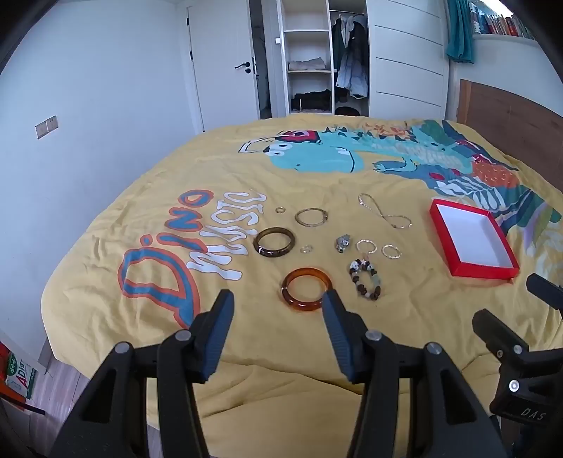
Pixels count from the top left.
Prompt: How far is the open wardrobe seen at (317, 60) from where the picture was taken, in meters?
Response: 1.371 m.

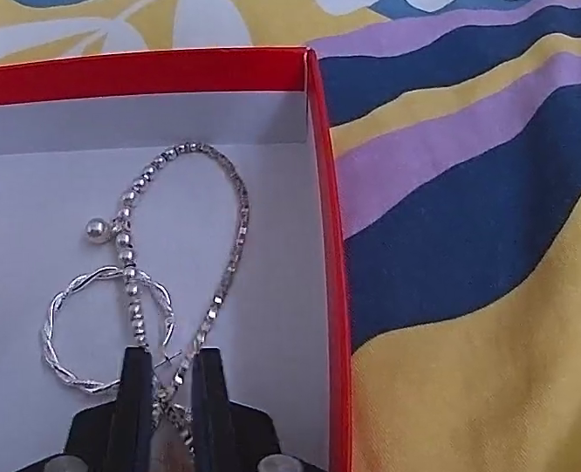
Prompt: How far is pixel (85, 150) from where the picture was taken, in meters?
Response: 0.175 m.

